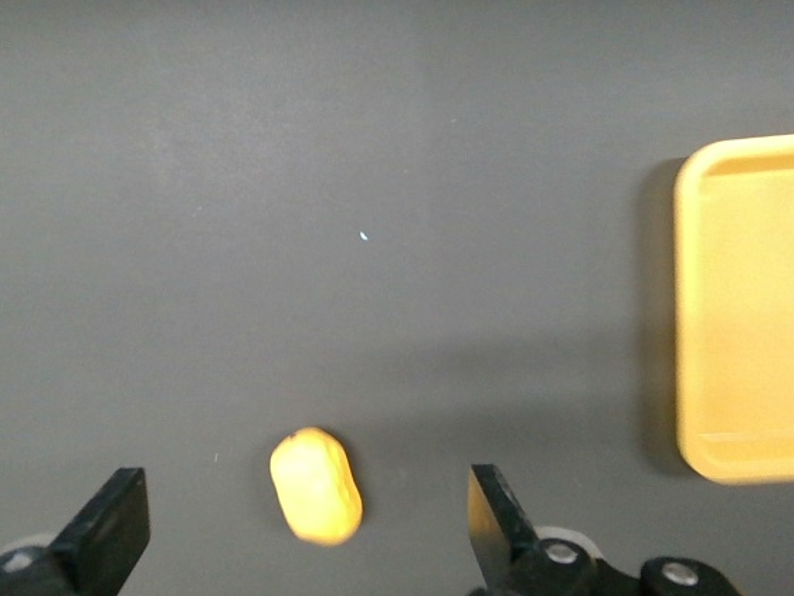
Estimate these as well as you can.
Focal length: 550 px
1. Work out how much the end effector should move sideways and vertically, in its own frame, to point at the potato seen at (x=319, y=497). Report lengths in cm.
left: 0.9, then down: 11.6
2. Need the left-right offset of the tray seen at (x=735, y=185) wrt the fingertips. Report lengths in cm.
right: 31.5
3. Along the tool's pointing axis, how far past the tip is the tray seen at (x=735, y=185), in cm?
27.4
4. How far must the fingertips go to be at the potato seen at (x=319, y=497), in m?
0.275
